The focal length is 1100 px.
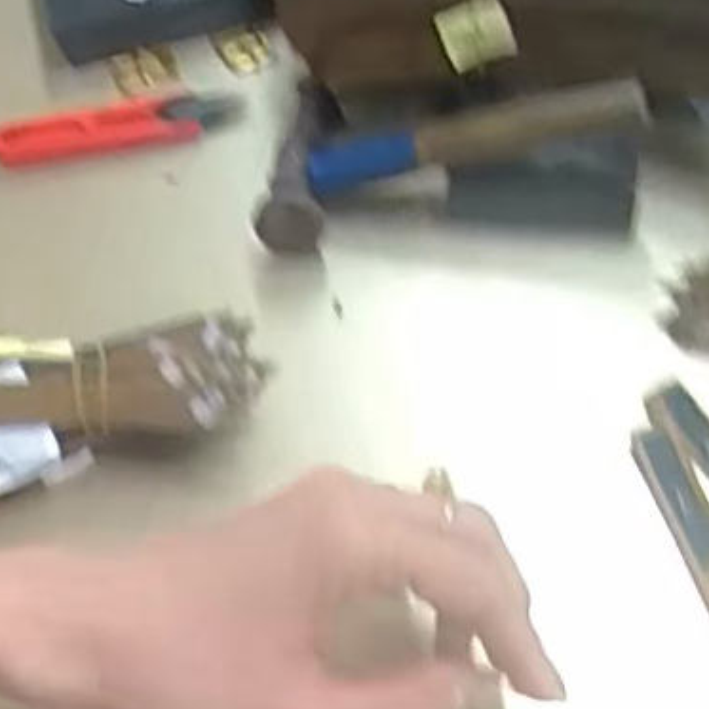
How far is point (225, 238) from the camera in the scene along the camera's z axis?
19.81 inches

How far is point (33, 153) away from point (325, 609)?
0.31 m

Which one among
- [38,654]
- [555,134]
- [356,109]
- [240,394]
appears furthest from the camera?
[356,109]

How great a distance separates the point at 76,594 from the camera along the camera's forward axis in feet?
0.96

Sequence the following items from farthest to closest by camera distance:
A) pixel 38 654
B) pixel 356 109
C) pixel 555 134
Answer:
pixel 356 109
pixel 555 134
pixel 38 654

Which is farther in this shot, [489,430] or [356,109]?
[356,109]

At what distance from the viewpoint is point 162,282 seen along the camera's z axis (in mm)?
517

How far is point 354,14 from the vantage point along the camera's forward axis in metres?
0.46

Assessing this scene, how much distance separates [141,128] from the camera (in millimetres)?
519

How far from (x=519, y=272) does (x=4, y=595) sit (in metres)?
0.24

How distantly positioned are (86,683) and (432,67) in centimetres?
30.1

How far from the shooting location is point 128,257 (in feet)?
1.69

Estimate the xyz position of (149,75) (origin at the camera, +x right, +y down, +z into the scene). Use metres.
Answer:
(-0.103, -0.140, 0.547)

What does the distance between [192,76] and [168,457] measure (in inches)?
8.80

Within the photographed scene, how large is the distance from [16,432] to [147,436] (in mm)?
45

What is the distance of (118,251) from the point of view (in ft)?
1.69

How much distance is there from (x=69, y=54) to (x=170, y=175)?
11.6 cm

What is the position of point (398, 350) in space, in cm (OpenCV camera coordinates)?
(1.8, -0.2, 44.4)

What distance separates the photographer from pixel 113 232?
0.51m

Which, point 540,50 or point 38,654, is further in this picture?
point 540,50

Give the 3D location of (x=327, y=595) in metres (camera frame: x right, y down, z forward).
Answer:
(-0.007, 0.062, 0.288)

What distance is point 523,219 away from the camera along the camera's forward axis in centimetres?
45.2
